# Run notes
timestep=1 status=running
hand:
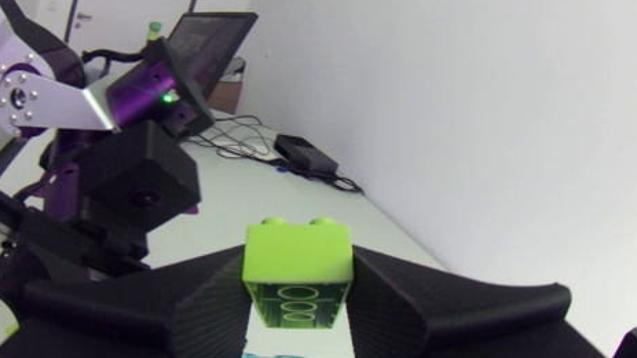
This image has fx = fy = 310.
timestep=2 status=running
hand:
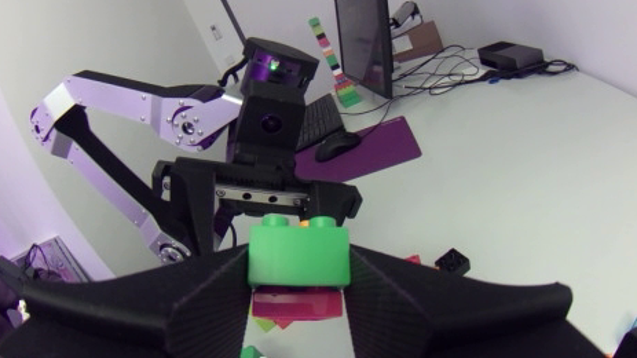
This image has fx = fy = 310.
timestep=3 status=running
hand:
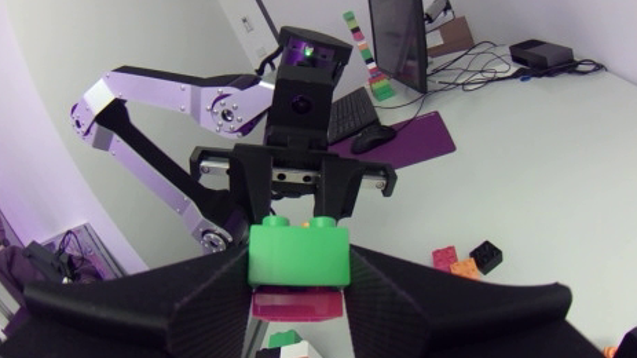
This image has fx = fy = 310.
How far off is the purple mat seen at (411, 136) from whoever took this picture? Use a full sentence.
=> In this image, the depth of the purple mat seen at (411, 136) is roughly 73.6 centimeters.
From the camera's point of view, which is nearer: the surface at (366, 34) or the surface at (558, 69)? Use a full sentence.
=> Comparing the surface at (366, 34) with the surface at (558, 69), the nearer to the camera is the surface at (558, 69).
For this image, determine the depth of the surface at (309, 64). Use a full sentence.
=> From where the picture was taken, the surface at (309, 64) is about 27.1 centimeters away.
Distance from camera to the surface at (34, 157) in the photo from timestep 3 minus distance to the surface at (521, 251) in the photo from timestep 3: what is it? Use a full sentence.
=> Depth-wise, the surface at (34, 157) in the photo from timestep 3 exceeds the surface at (521, 251) in the photo from timestep 3 by 62.6 centimeters.
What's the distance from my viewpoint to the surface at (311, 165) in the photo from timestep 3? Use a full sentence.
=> Looking through the camera, the surface at (311, 165) in the photo from timestep 3 is about 24.1 centimeters away.
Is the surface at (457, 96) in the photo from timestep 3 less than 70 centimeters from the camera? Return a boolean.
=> false
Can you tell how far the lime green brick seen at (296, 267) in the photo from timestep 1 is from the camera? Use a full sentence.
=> Looking through the camera, the lime green brick seen at (296, 267) in the photo from timestep 1 is about 8.9 centimeters away.
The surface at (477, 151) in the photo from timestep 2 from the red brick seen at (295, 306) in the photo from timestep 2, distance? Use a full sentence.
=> The red brick seen at (295, 306) in the photo from timestep 2 lies at a distance from the surface at (477, 151) in the photo from timestep 2 of about 54.4 centimeters.
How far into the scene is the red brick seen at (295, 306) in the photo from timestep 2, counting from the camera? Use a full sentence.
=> The red brick seen at (295, 306) in the photo from timestep 2 is at a depth of 9.9 centimeters.
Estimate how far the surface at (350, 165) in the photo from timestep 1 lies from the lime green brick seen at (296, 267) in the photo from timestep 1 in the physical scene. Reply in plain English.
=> Straight-line distance, the lime green brick seen at (296, 267) in the photo from timestep 1 to the surface at (350, 165) in the photo from timestep 1: 99.9 centimeters.
